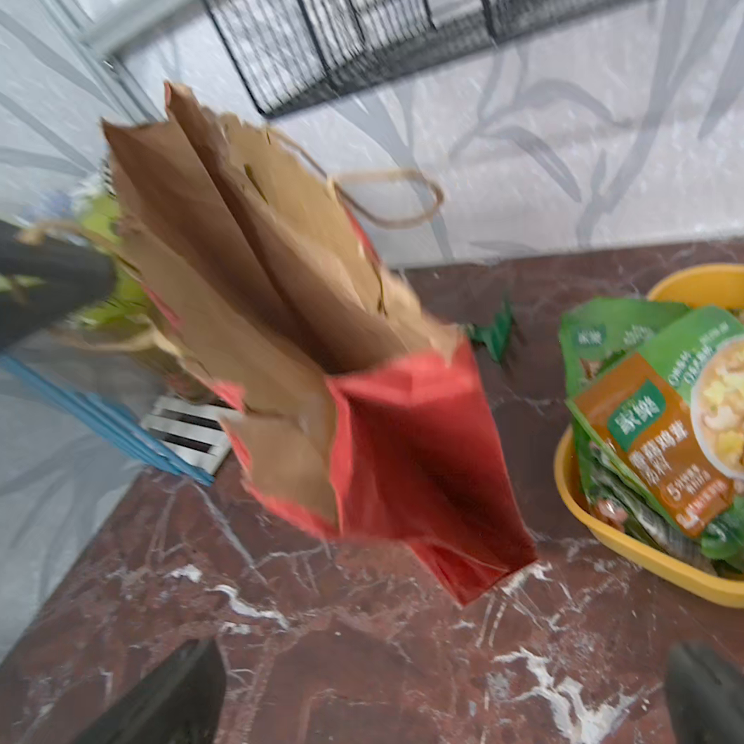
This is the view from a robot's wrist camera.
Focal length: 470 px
1. In a selfie-style mirrored version of this photo, is the shallow yellow plastic tub at [701, 282] on the right side?
no
2. If the arm reached for the image centre instead of the shallow yellow plastic tub at [701, 282], which way would it need to shift to reach the shallow yellow plastic tub at [701, 282], left or right?
right
